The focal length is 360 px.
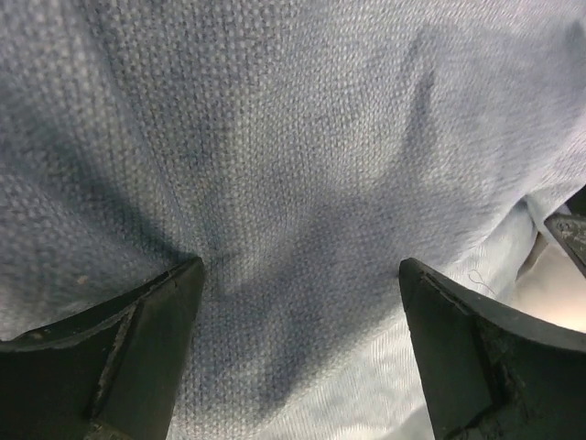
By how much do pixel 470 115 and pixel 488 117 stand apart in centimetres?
1.6

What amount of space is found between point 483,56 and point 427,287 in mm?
130

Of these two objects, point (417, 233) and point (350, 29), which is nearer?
point (350, 29)

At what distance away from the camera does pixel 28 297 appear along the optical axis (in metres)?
0.10

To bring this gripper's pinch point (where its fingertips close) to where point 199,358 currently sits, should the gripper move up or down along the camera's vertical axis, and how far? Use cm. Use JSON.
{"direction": "down", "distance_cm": 3.5}

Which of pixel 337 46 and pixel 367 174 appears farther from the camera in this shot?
pixel 367 174

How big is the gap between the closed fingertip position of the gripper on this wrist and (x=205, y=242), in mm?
40

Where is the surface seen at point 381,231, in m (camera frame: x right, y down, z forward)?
(0.041, 0.005, 0.173)

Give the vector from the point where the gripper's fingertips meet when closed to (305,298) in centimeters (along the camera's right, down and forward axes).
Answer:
(0.3, 1.6, 1.3)

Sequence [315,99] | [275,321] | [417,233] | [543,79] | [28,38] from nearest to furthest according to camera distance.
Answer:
[28,38] → [315,99] → [275,321] → [417,233] → [543,79]

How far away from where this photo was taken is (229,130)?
11.9 centimetres

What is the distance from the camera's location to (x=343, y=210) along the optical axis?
0.17 metres

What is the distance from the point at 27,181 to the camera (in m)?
0.09

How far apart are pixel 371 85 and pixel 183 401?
0.14 metres

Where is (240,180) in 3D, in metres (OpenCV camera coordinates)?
(-0.021, -0.015, 0.130)

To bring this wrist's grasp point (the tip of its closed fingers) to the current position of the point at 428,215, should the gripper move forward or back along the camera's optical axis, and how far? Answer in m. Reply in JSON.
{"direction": "forward", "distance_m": 0.034}

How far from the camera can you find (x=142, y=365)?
96 millimetres

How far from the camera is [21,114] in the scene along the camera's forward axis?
0.289ft

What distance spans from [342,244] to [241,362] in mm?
68

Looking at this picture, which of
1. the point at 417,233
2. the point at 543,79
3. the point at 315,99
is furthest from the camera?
the point at 543,79

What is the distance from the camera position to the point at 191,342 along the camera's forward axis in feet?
0.46

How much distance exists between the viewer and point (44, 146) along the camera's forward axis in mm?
94

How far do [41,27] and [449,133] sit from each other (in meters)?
0.16

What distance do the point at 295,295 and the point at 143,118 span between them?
0.10m

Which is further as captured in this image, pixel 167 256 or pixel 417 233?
pixel 417 233

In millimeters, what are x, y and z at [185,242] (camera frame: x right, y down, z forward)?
(-41, 8, 131)

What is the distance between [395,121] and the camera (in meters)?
0.16
